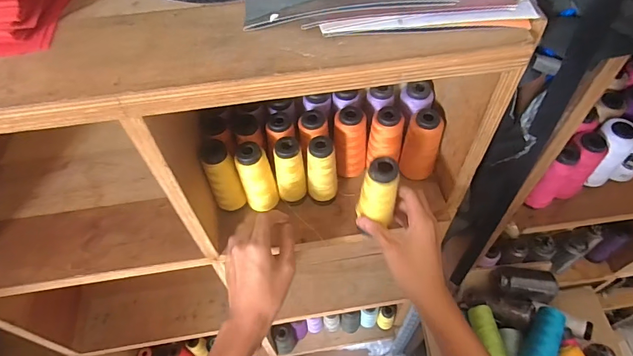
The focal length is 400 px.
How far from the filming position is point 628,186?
2.033 feet

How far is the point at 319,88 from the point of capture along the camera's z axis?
12.48 inches

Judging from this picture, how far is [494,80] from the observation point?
383mm

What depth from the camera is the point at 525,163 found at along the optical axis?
496 mm

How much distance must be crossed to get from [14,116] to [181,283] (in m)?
0.60

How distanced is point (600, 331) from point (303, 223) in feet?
2.02

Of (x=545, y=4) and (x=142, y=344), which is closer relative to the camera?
(x=545, y=4)

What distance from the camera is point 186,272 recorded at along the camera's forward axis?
2.715 feet

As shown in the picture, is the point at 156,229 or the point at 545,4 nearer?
the point at 545,4

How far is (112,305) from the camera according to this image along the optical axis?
816 millimetres

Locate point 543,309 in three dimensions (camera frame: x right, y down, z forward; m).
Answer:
(0.403, 0.232, 0.701)

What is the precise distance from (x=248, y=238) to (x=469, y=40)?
0.30 meters

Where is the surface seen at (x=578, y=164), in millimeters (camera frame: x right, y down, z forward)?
(355, -19, 531)

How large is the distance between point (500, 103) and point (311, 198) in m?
0.28

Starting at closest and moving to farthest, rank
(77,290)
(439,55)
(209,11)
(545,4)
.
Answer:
(439,55) → (209,11) → (545,4) → (77,290)

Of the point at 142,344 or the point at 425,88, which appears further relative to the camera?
the point at 142,344

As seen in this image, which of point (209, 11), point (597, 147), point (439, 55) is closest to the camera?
point (439, 55)

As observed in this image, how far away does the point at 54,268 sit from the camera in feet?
1.70

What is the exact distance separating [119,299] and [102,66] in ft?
2.15

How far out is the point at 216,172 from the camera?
1.617 ft

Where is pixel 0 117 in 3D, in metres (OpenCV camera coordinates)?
(-0.231, -0.045, 0.293)

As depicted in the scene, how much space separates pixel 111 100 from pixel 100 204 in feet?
1.09

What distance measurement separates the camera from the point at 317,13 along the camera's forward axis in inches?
12.75
